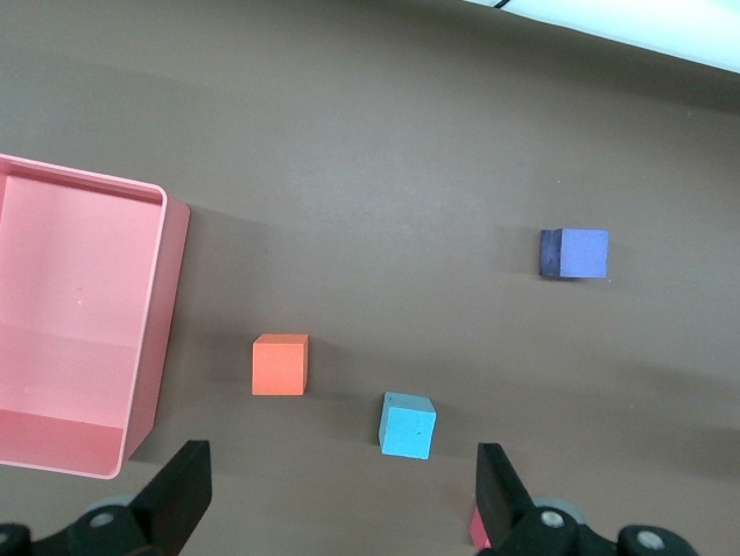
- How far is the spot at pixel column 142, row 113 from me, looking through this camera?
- About 56.4 cm.
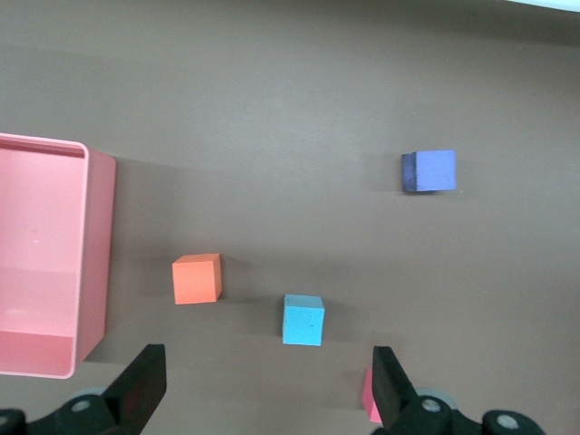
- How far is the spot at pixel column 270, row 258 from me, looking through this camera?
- About 57.8 cm.
